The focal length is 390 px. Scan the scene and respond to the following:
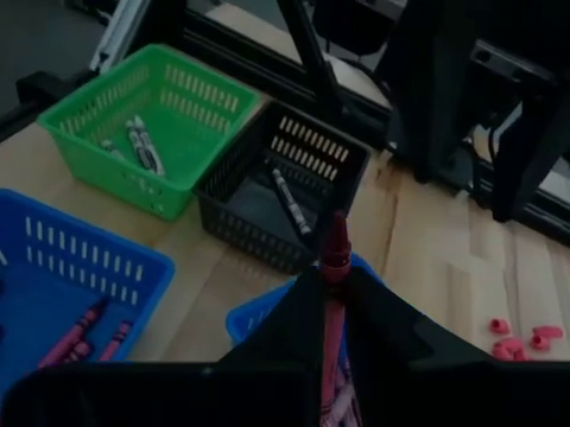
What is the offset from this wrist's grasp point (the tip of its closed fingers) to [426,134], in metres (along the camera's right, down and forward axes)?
(0.042, -0.050, 0.043)

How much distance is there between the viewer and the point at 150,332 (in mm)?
255

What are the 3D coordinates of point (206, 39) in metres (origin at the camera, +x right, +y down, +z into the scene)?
(-0.100, -0.221, 0.494)

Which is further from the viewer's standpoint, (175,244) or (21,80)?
(21,80)

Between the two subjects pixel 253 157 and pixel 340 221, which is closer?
pixel 340 221

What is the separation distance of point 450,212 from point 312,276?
39.9 cm

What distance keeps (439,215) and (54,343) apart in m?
0.386

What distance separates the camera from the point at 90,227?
226 mm

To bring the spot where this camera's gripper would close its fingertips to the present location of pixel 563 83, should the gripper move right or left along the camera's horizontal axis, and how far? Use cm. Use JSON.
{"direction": "right", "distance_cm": 11.0}

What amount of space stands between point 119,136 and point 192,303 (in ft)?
0.566

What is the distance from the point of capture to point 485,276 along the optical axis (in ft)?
1.304

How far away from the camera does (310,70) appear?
1.455 feet

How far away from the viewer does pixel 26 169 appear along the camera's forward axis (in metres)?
0.302

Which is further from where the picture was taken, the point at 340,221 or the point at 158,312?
the point at 158,312

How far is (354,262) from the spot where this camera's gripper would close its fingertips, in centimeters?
17.1

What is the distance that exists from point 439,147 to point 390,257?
0.236 meters

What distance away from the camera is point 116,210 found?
305mm

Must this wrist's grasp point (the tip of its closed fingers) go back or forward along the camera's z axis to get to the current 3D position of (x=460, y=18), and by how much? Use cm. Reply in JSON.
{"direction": "forward", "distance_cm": 4.6}

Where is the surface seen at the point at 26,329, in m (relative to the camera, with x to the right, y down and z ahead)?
(-0.152, 0.068, 0.230)

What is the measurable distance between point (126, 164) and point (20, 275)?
0.315 ft

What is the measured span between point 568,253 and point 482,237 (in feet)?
0.463

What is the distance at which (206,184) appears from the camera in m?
0.292

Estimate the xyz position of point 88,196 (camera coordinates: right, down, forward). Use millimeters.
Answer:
(-153, -13, 305)

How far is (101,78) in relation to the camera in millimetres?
312

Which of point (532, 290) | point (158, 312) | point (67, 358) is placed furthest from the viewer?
point (532, 290)

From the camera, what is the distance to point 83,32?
5.712 ft

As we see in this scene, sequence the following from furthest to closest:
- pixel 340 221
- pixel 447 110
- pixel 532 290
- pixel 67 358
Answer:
pixel 532 290
pixel 67 358
pixel 447 110
pixel 340 221
